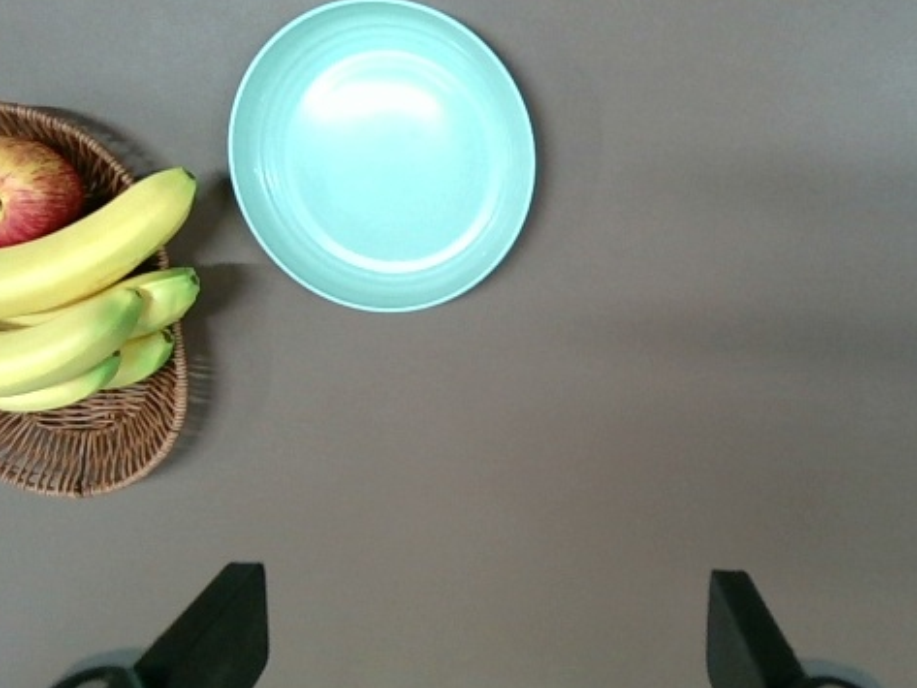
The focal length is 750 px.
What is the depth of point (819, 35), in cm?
47.3
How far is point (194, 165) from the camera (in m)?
0.510
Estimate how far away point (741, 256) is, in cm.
51.6
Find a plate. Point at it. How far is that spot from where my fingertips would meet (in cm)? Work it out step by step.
Where the fingertips would meet: at (488, 612), depth ~ 16.4 cm
Plate: at (380, 134), depth ~ 49.4 cm
Forward = object depth - fingertip depth = 49.4 - 16.4 = 33.0 cm
Right of the fingertips ~ -9.1 cm
Down from the fingertips ~ -19.0 cm
Distance = sqrt(forward**2 + right**2 + down**2) = sqrt(33.0**2 + (-9.1)**2 + (-19.0)**2) = 39.2 cm
